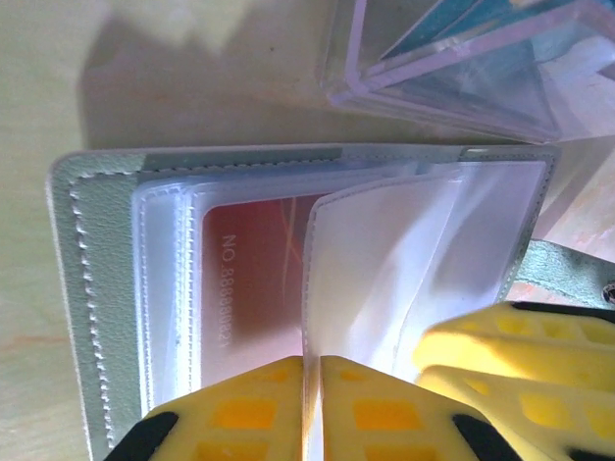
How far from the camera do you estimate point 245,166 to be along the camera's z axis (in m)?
0.08

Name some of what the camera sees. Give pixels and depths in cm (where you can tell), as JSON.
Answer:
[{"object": "clear plastic square", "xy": [456, 84]}, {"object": "reddish card", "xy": [250, 280], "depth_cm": 8.2}]

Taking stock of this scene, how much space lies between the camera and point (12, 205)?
0.06 meters

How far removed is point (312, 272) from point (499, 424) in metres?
0.05

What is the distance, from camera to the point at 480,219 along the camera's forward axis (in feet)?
0.43

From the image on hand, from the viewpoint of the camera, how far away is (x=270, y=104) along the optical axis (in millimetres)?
79

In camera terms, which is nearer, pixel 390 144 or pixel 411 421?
pixel 411 421

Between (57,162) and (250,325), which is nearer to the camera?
(57,162)

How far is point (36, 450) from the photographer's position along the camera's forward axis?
8.3 centimetres

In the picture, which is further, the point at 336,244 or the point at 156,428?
the point at 336,244

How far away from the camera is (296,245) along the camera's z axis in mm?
86

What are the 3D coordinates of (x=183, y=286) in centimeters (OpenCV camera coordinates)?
(-2.5, 1.1, 7.7)

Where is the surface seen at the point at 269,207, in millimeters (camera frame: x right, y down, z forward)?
(-8, -5, 78)

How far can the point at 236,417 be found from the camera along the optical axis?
65 mm

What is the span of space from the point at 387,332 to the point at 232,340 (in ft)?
0.19

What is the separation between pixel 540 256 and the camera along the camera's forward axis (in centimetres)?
16.5

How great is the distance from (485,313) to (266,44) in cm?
10.6
